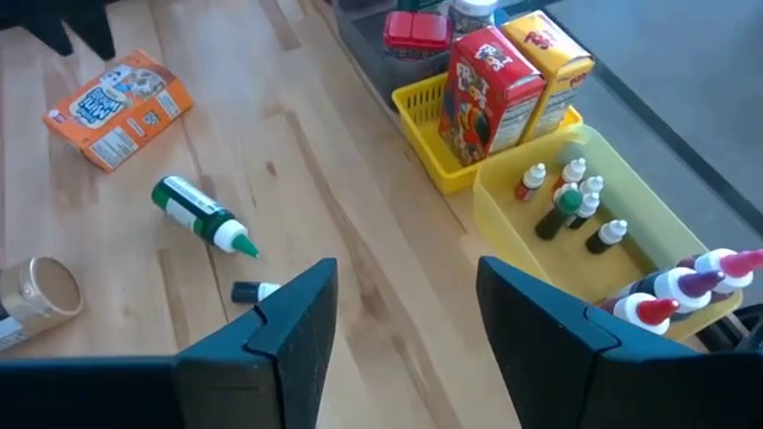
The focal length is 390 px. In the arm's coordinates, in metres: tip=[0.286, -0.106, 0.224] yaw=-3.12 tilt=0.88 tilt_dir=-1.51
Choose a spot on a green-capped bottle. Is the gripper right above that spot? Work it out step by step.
Green-capped bottle: at (199, 213)
Spot straight below the gripper: (405, 379)
Offset right in the picture ≈ -0.179 m
Offset up in the picture ≈ 0.131 m
Picture right, in the arm's axes = (cos(yaw), sin(yaw)) = (cos(-3.12), sin(-3.12)) = (-1.000, -0.022)
Picture up, in the arm's axes = (-sin(yaw), cos(yaw)) = (0.022, -1.000)
Move = offset right × picture right + offset up × picture up = -0.179 × (-1.000, -0.022) + 0.131 × (0.022, -1.000) = (0.182, -0.127) m
Target = tip + move = (0.286, -0.106) + (0.182, -0.127) = (0.468, -0.233) m
Distance to move = √(0.182² + (-0.127)²) = 0.222 m
Lined up (within 0.02 m)? 0.222 ≥ 0.02, so no
